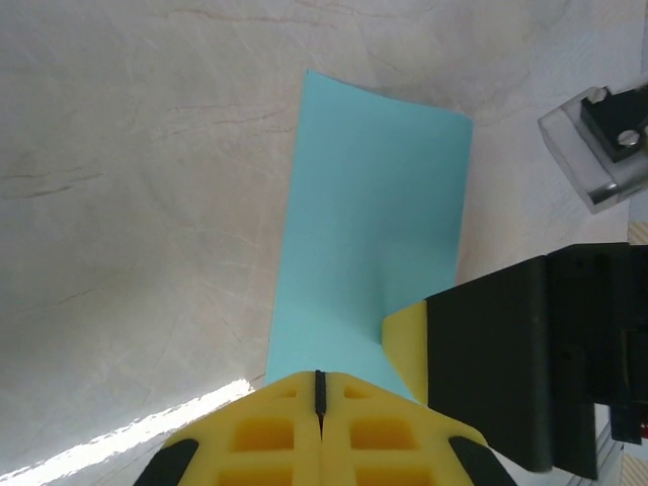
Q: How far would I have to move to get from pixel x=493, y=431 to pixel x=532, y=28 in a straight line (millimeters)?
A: 265 mm
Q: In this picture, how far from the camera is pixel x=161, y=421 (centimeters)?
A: 12.1 cm
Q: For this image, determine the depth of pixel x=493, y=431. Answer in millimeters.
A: 117 mm
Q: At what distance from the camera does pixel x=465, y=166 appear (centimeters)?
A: 21.8 cm
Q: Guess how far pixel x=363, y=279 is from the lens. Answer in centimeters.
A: 17.5 cm
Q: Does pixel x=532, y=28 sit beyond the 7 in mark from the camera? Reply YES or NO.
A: YES
